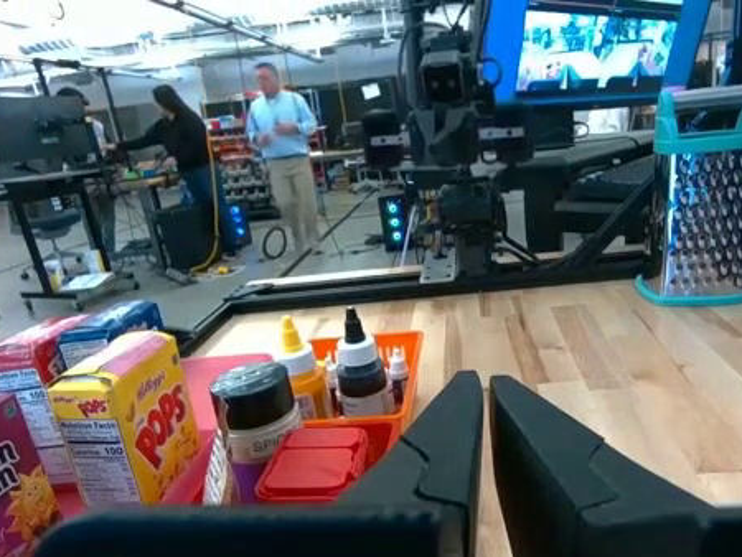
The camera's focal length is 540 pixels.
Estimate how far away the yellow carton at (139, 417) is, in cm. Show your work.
Physical size: about 7.8 cm
Edge pixels: (62, 436), (191, 405)
Size in the image = sqrt((191 - 62)^2 + (436 - 405)^2) = 133 px
Distance = focal length * physical size / size in the image = 540 * 7.8 / 133 = 31.7 cm
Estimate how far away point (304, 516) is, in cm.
3.5
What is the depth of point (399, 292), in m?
0.711
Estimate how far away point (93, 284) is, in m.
3.557
